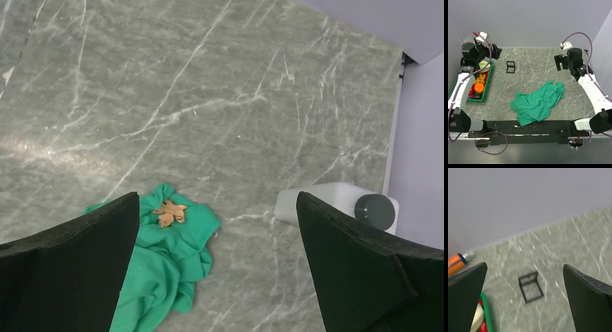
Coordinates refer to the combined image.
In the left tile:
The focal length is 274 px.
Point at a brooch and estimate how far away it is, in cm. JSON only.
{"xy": [170, 212], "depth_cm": 37.0}
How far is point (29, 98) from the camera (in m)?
0.372
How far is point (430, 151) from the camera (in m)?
0.452
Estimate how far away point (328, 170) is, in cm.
44.9
